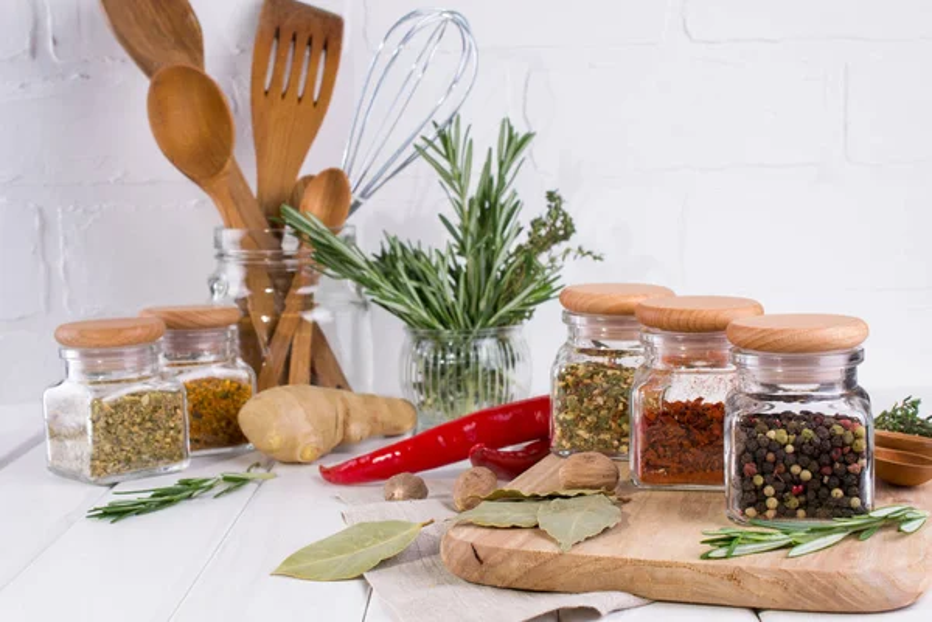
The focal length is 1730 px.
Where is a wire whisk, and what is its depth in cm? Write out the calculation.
Location: (393, 103)
Edge pixels: (350, 212), (452, 11)
Span in the image = sqrt((452 - 350)^2 + (212 - 11)^2) = 225 px
Actual span: about 14.2 cm
Depth = focal length * actual span / span in the image = 1730 * 14.2 / 225 = 109.2 cm
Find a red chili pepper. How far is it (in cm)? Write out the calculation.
Location: (448, 442)
Edge pixels: (323, 478), (549, 411)
Span in the image = sqrt((549 - 323)^2 + (478 - 411)^2) = 236 px
Actual span: about 12.5 cm
Depth = focal length * actual span / span in the image = 1730 * 12.5 / 236 = 91.6 cm
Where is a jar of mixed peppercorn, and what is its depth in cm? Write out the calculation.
Location: (799, 420)
Edge pixels: (799, 316), (799, 518)
Span in the image = 518 - 316 = 202 px
Actual span: about 8.8 cm
Depth = focal length * actual span / span in the image = 1730 * 8.8 / 202 = 75.4 cm
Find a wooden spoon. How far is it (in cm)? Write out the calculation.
Location: (210, 165)
Edge pixels: (173, 66), (266, 342)
Span in the image = sqrt((266 - 173)^2 + (342 - 66)^2) = 291 px
Actual span: about 16.5 cm
Depth = focal length * actual span / span in the image = 1730 * 16.5 / 291 = 98.1 cm
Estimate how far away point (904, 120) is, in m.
1.091
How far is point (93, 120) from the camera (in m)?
1.088
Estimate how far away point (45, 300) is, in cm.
110.4
